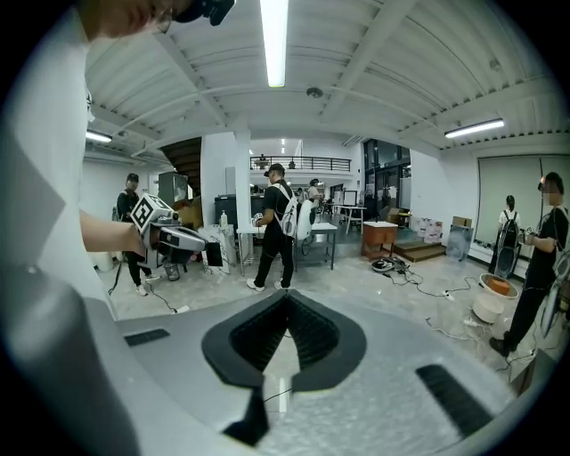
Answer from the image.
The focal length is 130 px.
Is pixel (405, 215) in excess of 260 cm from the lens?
Yes
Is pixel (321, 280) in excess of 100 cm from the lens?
Yes
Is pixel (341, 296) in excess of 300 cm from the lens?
No
